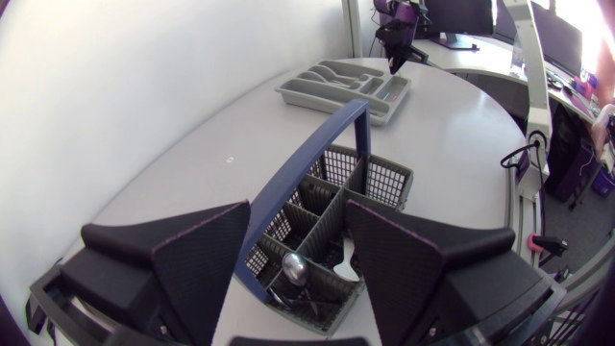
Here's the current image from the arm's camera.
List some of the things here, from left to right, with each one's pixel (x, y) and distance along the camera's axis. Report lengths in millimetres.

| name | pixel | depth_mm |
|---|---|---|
| metal spoon | [294, 266] | 193 |
| gray cutlery tray | [326, 86] | 625 |
| white plastic utensil | [344, 269] | 195 |

